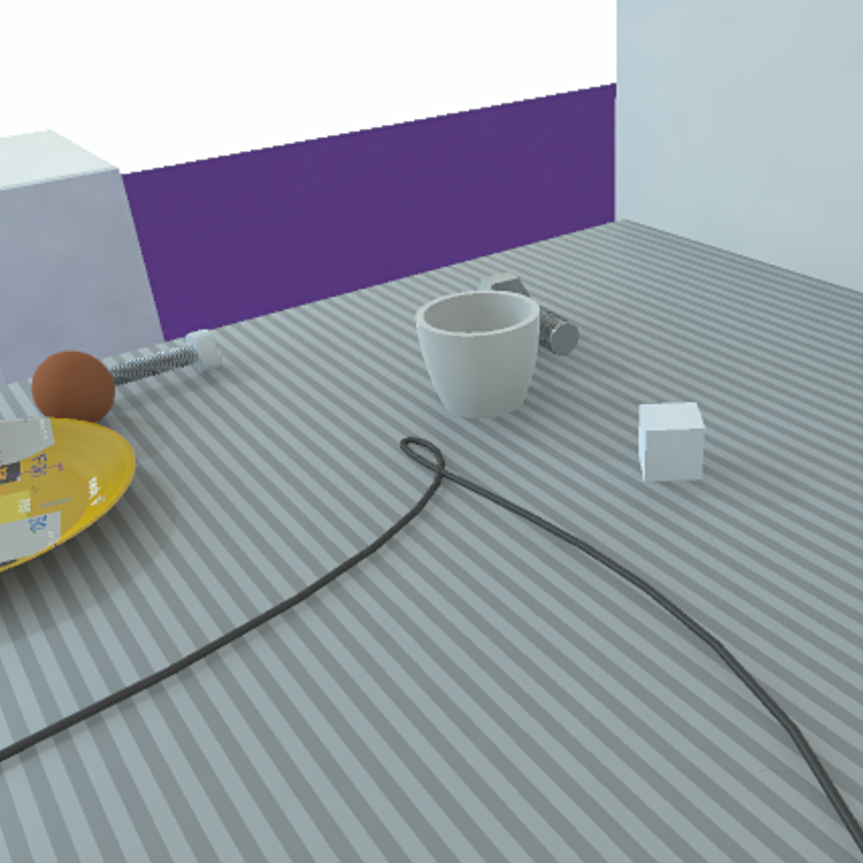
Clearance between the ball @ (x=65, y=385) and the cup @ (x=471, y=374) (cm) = 16.3
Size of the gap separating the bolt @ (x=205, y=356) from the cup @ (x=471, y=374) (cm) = 13.3
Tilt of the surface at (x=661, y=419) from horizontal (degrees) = 1
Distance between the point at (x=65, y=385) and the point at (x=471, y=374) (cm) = 20.4
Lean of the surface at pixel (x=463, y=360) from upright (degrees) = 7
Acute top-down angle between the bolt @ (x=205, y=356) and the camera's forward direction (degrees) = 61
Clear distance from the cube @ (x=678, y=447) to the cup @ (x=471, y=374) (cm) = 7.0
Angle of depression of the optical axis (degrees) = 27
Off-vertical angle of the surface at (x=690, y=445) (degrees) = 0
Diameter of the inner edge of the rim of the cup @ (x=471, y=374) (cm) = 5.5
